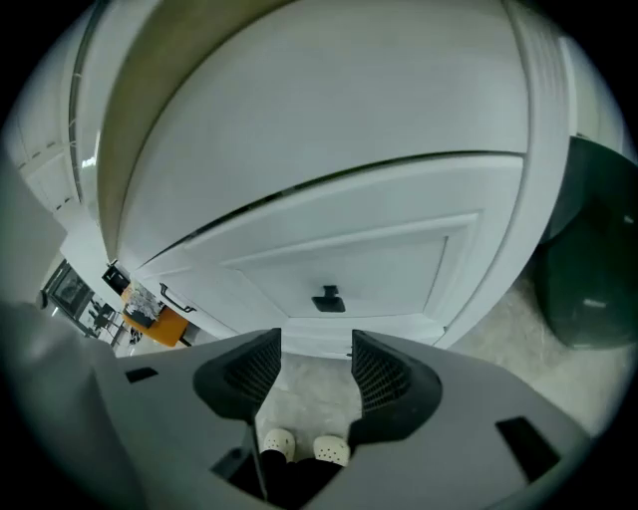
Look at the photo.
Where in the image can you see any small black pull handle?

(328,299)

